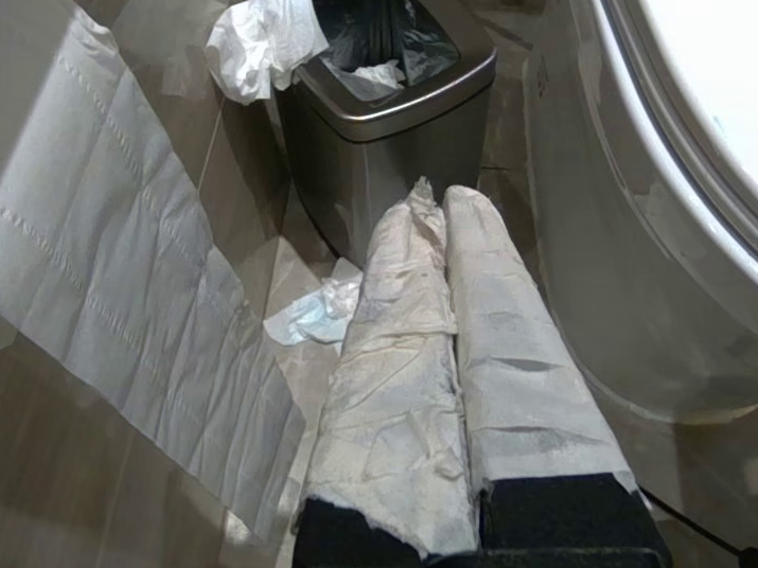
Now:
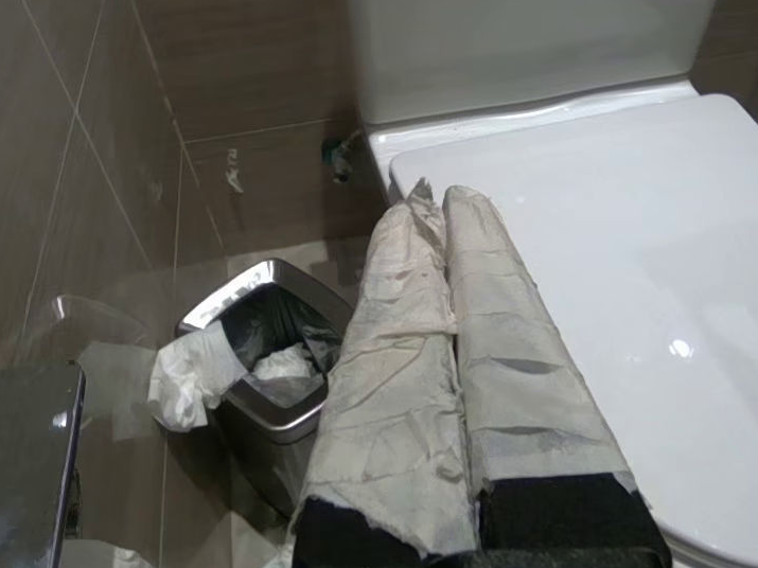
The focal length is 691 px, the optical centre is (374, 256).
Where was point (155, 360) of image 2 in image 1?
[224, 12]
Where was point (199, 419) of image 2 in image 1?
[263, 91]
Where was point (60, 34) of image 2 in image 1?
out of view
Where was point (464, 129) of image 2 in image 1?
out of view
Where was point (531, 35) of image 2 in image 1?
out of view
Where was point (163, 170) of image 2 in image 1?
out of view
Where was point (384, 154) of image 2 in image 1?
out of view
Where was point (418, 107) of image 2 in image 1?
out of view
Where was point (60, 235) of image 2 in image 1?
out of view
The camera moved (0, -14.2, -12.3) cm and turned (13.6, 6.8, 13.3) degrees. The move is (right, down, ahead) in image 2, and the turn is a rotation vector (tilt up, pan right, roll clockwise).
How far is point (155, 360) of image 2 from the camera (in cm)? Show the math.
Same point in image 1: (224, 12)
Lens distortion: small
With the camera's turn undone = (224, 12) rotated by (-13.6, -6.8, -13.3) degrees = (112, 228)
Disparity in y = 228 − 360 = -132 px
Pixels from centre = 228 − 256 = -28 px
Depth = (focal length × move down − pixels from centre × move ahead) ÷ disparity = (691 × (-14.2) − (-28) × (-12.3)) ÷ (-132) = (-9812.2 − 344.4) ÷ (-132) = -10156.6 ÷ (-132) = 76.9 cm
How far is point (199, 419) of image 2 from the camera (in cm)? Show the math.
Same point in image 1: (263, 91)
Lens distortion: small
With the camera's turn undone = (263, 91) rotated by (-13.6, -6.8, -13.3) degrees = (164, 294)
Disparity in y = 294 − 419 = -125 px
Pixels from centre = 294 − 256 = 38 px
Depth = (focal length × move down − pixels from centre × move ahead) ÷ disparity = (691 × (-14.2) − 38 × (-12.3)) ÷ (-125) = (-9812.2 − (-467.4)) ÷ (-125) = -9344.8 ÷ (-125) = 74.8 cm
